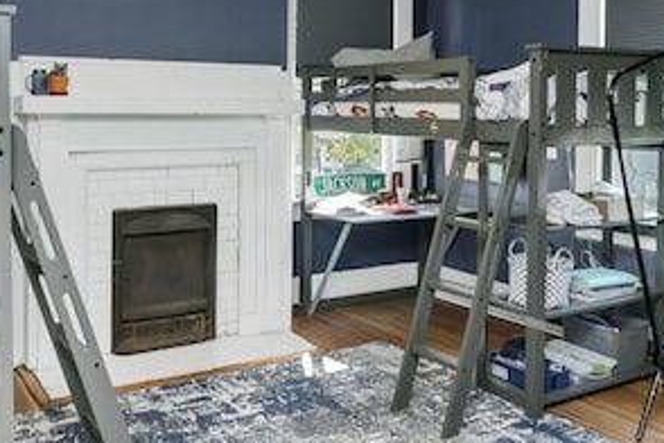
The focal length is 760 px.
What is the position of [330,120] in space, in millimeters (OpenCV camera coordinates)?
(-11, -595, 4420)

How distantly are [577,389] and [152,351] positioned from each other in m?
1.98

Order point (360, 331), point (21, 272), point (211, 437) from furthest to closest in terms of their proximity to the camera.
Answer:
point (360, 331) > point (21, 272) > point (211, 437)

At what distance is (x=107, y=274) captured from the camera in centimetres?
366

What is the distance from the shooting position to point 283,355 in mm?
3836

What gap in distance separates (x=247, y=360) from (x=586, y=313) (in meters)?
1.58

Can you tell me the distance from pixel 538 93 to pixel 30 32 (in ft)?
7.64

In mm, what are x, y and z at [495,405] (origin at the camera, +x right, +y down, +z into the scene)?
(676, 756, 3296)

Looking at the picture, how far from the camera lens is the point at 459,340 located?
4233 mm

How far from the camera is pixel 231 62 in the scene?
4048 millimetres

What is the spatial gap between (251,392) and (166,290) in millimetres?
804

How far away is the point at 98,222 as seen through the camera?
11.9 ft

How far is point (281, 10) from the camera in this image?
4169 millimetres

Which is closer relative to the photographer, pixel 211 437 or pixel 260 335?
pixel 211 437

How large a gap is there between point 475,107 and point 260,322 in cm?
165

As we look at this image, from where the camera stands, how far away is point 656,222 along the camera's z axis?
3.58m

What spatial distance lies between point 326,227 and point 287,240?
0.70m

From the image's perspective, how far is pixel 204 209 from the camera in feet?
12.8

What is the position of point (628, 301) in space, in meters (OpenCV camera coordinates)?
(1.31, 0.34, 3.47)

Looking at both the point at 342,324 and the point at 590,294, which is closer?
the point at 590,294

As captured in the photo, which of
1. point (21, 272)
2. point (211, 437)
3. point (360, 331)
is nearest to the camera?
point (211, 437)

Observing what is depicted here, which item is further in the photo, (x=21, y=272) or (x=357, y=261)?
(x=357, y=261)

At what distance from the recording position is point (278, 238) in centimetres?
415
